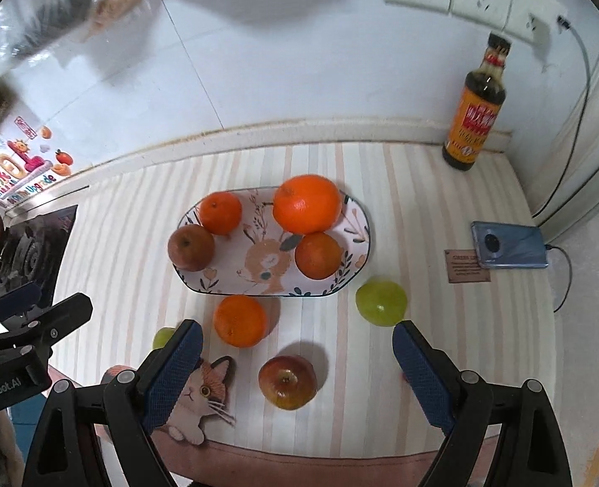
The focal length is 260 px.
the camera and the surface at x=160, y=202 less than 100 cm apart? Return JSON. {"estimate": true}
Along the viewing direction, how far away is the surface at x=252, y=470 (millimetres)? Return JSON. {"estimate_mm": 236}
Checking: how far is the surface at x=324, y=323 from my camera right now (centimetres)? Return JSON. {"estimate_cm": 31.1}
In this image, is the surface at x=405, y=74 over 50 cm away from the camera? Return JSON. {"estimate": false}
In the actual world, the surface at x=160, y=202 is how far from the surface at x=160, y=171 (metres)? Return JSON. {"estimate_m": 0.083}
